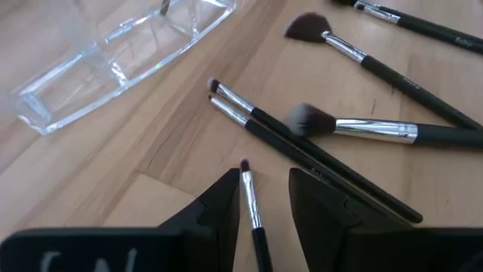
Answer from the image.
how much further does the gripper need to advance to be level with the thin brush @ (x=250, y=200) 1.0 cm
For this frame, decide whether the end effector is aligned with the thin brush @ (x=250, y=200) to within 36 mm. yes
